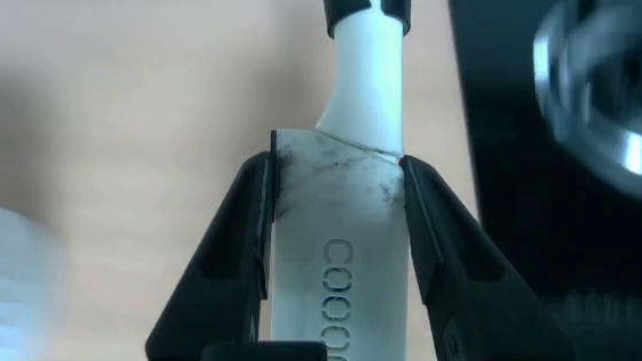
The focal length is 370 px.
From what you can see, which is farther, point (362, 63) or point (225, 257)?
point (362, 63)

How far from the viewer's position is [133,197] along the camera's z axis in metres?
0.34

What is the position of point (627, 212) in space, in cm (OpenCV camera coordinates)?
(27.6, 2.9, 34.2)

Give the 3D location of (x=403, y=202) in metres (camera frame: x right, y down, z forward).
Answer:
(0.027, 0.007, 0.125)

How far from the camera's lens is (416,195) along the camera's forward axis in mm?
114

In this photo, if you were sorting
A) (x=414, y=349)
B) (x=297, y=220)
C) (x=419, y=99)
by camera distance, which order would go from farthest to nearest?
1. (x=419, y=99)
2. (x=414, y=349)
3. (x=297, y=220)

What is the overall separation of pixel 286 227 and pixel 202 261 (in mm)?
40

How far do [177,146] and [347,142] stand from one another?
0.28m

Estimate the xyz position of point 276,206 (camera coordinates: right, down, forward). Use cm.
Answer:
(-1.5, 0.8, 12.3)

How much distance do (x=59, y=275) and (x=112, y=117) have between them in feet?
0.53

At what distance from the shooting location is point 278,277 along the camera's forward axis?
0.12 meters

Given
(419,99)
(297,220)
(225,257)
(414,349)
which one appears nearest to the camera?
(225,257)

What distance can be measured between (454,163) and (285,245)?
0.28 meters

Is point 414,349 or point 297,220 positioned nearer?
point 297,220

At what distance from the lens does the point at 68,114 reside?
37.6cm

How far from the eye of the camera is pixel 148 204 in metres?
0.34

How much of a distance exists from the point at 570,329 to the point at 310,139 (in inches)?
11.80

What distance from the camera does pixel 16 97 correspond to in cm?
38.2

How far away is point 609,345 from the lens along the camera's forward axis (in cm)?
29.9

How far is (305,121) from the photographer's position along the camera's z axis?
0.38 metres

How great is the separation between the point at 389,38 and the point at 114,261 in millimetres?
297

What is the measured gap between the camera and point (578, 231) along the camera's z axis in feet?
1.10

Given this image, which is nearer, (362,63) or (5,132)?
(362,63)
